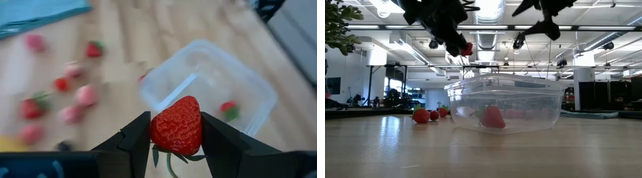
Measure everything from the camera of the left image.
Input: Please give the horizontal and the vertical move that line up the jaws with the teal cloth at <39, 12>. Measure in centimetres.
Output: left: 28.7, then up: 10.0
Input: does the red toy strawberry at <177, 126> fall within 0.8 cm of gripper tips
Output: No.
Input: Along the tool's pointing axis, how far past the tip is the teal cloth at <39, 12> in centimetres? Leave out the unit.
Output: 30.6
